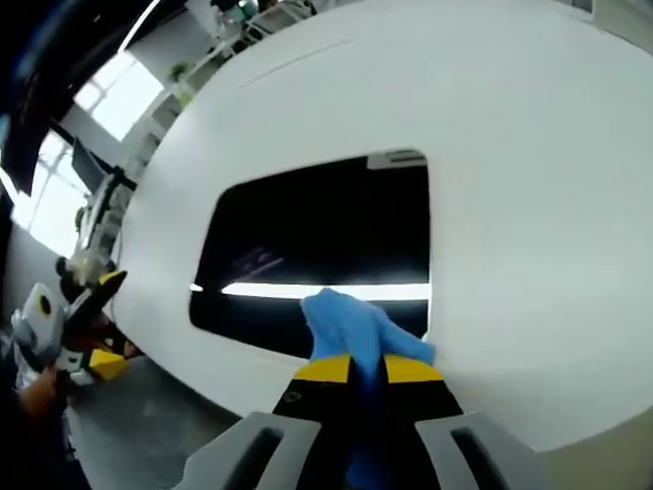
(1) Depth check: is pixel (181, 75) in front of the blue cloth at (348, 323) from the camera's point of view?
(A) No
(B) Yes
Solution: (A) No
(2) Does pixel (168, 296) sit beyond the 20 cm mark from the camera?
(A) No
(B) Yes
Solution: (B) Yes
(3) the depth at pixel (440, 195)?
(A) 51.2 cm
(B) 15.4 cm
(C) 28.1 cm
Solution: (B) 15.4 cm
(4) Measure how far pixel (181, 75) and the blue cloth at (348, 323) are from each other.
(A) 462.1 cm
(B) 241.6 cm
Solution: (A) 462.1 cm
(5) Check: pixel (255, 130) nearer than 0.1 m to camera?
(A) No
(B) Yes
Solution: (A) No
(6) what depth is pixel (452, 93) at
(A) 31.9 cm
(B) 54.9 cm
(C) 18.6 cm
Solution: (C) 18.6 cm
